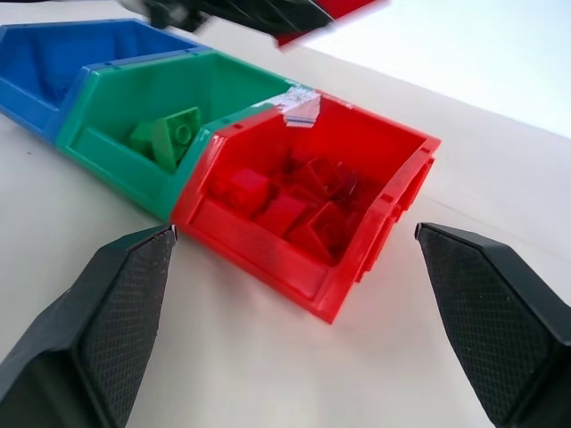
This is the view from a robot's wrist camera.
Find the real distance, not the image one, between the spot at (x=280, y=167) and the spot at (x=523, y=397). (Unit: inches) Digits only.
9.7
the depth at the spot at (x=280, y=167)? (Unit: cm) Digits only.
29.4
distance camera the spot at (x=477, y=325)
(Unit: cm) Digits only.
7.4
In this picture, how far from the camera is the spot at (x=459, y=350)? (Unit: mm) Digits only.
80
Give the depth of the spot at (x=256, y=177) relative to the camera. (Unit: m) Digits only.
0.226
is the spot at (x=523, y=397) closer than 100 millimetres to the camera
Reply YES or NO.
YES
